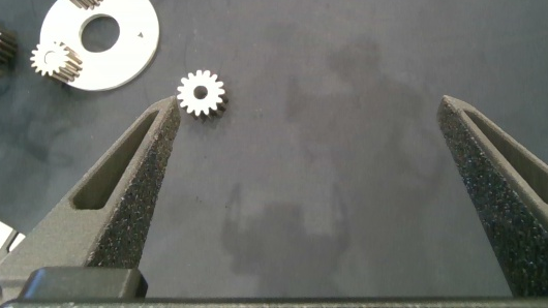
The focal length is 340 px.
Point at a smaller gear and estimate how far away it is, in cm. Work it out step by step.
Location: (56, 61)
Edge pixels: (51, 77), (61, 43)
Size in pixels = sqrt((61 - 51)^2 + (77 - 43)^2) = 35 px
Physical size: about 3.8 cm
Depth = focal length * physical size / size in pixels = 340 * 3.8 / 35 = 36.9 cm
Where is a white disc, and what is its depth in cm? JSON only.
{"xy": [113, 65], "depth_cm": 38.2}
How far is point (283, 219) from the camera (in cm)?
35.5
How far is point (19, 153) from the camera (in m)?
0.37
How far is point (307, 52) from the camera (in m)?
0.39
